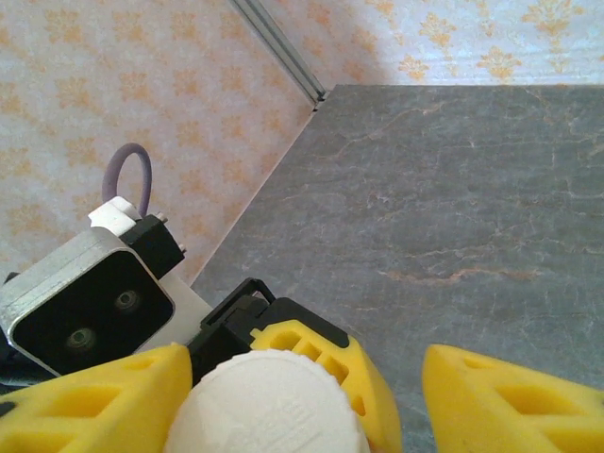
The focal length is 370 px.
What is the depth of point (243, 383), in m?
0.080
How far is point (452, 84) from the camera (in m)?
0.577
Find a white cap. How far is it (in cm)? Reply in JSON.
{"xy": [267, 401], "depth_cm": 7.7}
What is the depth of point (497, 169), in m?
0.453
